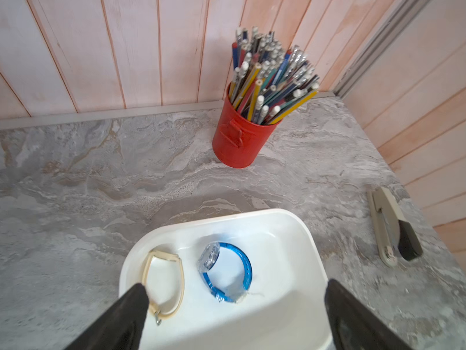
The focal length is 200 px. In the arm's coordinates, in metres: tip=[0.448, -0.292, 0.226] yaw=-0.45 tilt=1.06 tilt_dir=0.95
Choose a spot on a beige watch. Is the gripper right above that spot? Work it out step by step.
Beige watch: at (181, 281)
Where the gripper would land: (191, 303)
Offset right in the picture ≈ -0.017 m
Offset up in the picture ≈ 0.023 m
Picture right, in the arm's axes = (cos(yaw), sin(yaw)) = (cos(-0.45), sin(-0.45)) = (0.900, -0.435)
Picture up, in the arm's axes = (-sin(yaw), cos(yaw)) = (0.435, 0.900)
Move = offset right × picture right + offset up × picture up = -0.017 × (0.900, -0.435) + 0.023 × (0.435, 0.900) = (-0.005, 0.028) m
New position = tip + move = (0.448, -0.292) + (-0.005, 0.028) = (0.443, -0.264) m
Distance to move = √((-0.005)² + 0.028²) = 0.028 m
Lined up (within 0.02 m)? 0.028 ≥ 0.02, so no
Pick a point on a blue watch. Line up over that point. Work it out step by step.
Blue watch: at (246, 267)
Where the gripper would land: (191, 303)
Offset right in the picture ≈ 0.071 m
Offset up in the picture ≈ 0.042 m
Picture right, in the arm's axes = (cos(yaw), sin(yaw)) = (cos(-0.45), sin(-0.45)) = (0.900, -0.435)
Picture up, in the arm's axes = (-sin(yaw), cos(yaw)) = (0.435, 0.900)
Move = offset right × picture right + offset up × picture up = 0.071 × (0.900, -0.435) + 0.042 × (0.435, 0.900) = (0.082, 0.007) m
New position = tip + move = (0.448, -0.292) + (0.082, 0.007) = (0.530, -0.285) m
Distance to move = √(0.082² + 0.007²) = 0.082 m
Lined up to begin with (within 0.02 m)? 0.082 ≥ 0.02, so no
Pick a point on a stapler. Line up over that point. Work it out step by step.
Stapler: at (391, 227)
Where the gripper would land: (191, 303)
Offset right in the picture ≈ 0.365 m
Offset up in the picture ≈ 0.120 m
Picture right, in the arm's axes = (cos(yaw), sin(yaw)) = (cos(-0.45), sin(-0.45)) = (0.900, -0.435)
Picture up, in the arm's axes = (-sin(yaw), cos(yaw)) = (0.435, 0.900)
Move = offset right × picture right + offset up × picture up = 0.365 × (0.900, -0.435) + 0.120 × (0.435, 0.900) = (0.381, -0.051) m
New position = tip + move = (0.448, -0.292) + (0.381, -0.051) = (0.829, -0.343) m
Distance to move = √(0.381² + (-0.051)²) = 0.384 m
Lined up to begin with (within 0.02 m)? 0.384 ≥ 0.02, so no
